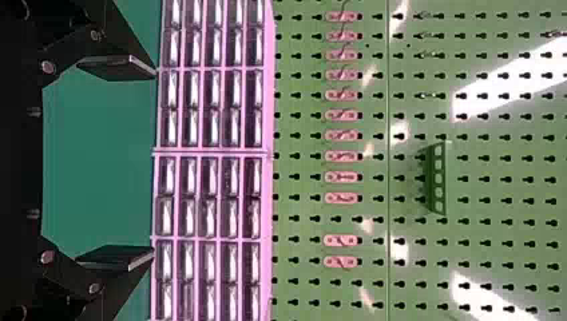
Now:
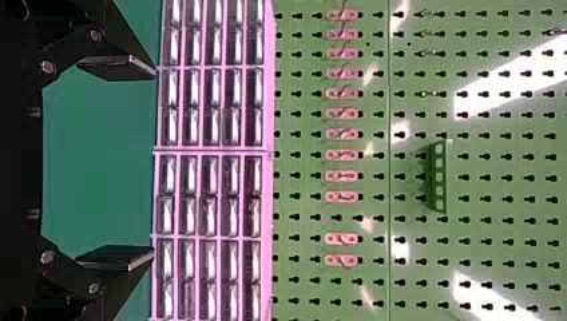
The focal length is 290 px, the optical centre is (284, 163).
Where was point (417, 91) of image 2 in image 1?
[417, 93]
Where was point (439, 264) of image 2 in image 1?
[438, 265]
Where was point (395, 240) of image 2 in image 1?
[394, 241]
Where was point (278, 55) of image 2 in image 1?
[278, 56]
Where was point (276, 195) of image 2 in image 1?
[275, 197]
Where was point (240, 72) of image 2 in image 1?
[239, 74]
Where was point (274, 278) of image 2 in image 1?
[274, 280]
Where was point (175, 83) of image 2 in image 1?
[175, 84]
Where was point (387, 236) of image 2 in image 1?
[386, 237]
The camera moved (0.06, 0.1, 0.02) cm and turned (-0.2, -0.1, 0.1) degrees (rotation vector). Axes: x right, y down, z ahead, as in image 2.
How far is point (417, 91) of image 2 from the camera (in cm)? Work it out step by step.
Same point in image 1: (417, 93)
Lens distortion: small
Corrected for the turn = (417, 93) rotated by (0.2, 0.1, -0.1) degrees = (418, 92)
Parallax in x = 418 − 417 = 1 px, too small to triangulate
Depth by eye ≈ 68.8 cm
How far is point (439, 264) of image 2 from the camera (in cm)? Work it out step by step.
Same point in image 1: (438, 265)
Lens distortion: small
Corrected for the turn = (438, 265) rotated by (0.2, 0.1, -0.1) degrees = (439, 264)
Parallax in x = 439 − 439 = 0 px, too small to triangulate
Depth by eye ≈ 66.4 cm
